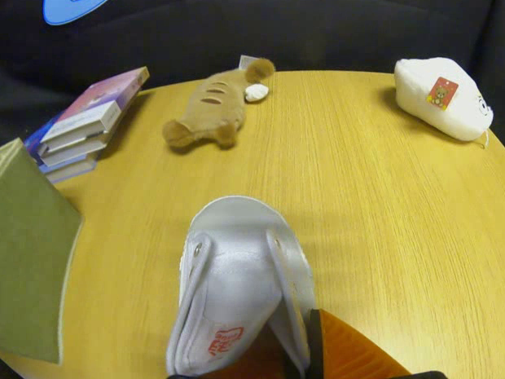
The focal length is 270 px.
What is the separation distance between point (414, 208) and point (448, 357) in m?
0.20

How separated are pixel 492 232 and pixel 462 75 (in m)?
0.28

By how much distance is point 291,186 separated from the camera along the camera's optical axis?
1.075ft

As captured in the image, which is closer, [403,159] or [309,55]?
[403,159]

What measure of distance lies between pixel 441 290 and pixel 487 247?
0.09 m

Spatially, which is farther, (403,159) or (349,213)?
(403,159)

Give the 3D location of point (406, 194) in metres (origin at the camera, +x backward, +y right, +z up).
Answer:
(-0.285, 0.184, -0.005)

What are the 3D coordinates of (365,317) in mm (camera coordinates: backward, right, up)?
(-202, 98, -135)

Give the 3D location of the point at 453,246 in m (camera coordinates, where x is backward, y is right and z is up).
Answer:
(-0.223, 0.215, -0.069)

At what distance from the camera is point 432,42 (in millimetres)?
496

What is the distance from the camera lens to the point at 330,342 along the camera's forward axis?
0.09m

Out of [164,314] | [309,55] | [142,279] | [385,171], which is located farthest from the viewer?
[309,55]

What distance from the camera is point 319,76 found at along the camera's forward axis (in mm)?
545

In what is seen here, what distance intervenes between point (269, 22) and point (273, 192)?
19.69 inches

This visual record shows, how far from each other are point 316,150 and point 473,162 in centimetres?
24.5

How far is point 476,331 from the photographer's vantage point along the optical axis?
6.00 inches

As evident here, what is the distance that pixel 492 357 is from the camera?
0.12m

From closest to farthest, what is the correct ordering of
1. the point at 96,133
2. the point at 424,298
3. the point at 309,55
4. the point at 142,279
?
the point at 424,298 → the point at 142,279 → the point at 96,133 → the point at 309,55

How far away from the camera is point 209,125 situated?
386 mm

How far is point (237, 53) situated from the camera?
1.968ft

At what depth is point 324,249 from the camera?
0.856 feet

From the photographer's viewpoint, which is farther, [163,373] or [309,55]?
[309,55]

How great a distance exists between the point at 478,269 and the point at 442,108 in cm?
25.3
